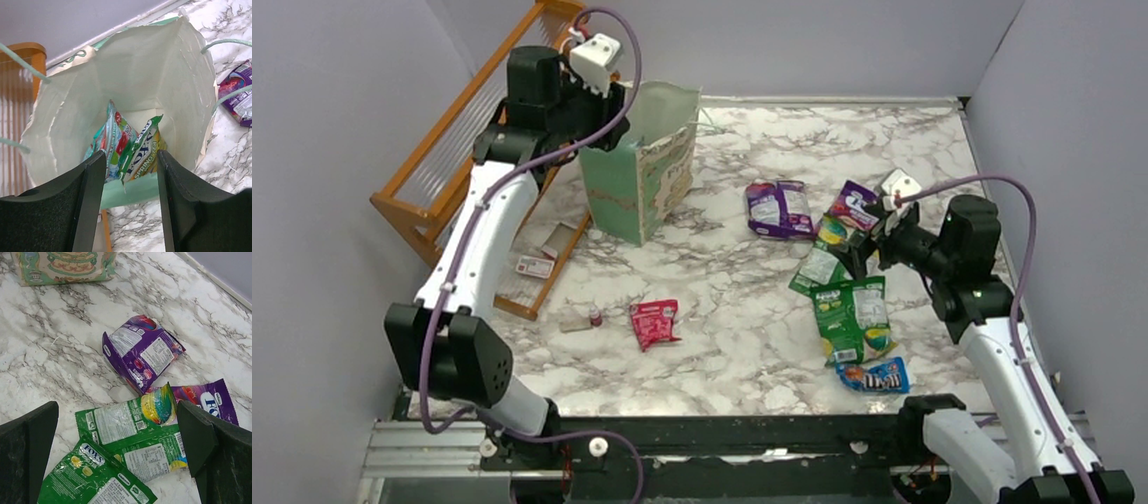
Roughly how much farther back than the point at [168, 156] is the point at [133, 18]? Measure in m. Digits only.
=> 0.415
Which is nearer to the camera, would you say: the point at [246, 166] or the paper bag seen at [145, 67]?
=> paper bag seen at [145, 67]
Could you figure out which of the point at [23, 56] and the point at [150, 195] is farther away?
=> point at [23, 56]
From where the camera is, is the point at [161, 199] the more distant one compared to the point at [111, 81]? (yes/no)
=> no
